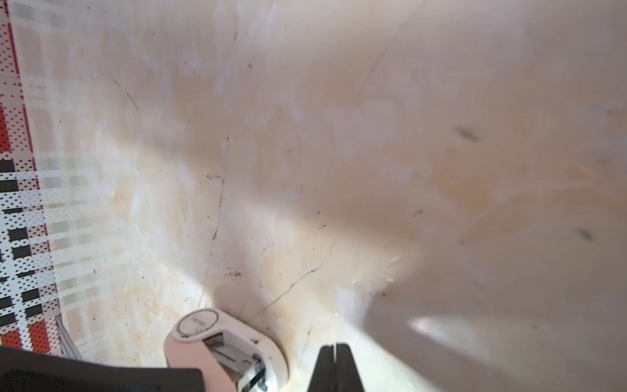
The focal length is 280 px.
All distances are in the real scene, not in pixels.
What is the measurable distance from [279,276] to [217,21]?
11.4 cm

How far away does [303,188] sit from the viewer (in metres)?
0.113

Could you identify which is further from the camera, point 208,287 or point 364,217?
point 208,287

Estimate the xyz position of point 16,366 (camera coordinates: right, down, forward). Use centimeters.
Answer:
(-10.4, 5.6, 10.3)

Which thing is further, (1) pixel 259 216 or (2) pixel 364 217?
(1) pixel 259 216

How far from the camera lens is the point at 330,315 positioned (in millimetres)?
113

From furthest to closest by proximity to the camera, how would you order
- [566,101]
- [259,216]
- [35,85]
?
[35,85]
[259,216]
[566,101]

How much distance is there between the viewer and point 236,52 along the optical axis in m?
0.128

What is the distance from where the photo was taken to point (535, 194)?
0.064 meters

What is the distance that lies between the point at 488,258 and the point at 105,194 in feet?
1.039

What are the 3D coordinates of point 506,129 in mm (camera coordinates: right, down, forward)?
(48, -15, 67)

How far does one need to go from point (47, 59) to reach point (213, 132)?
0.326 metres

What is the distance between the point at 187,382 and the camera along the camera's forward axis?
0.112 metres

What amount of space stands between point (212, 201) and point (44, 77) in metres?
0.355

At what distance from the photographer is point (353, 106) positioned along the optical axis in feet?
0.307

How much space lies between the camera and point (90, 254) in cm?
34.0

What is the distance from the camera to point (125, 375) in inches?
4.36

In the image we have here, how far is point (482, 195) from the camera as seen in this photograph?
72mm

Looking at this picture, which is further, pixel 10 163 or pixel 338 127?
pixel 10 163

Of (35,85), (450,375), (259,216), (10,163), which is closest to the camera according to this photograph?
(450,375)

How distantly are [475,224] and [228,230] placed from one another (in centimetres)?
11.9

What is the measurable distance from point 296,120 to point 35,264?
68.3cm

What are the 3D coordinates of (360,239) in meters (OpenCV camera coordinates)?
(0.017, 0.015, 0.099)
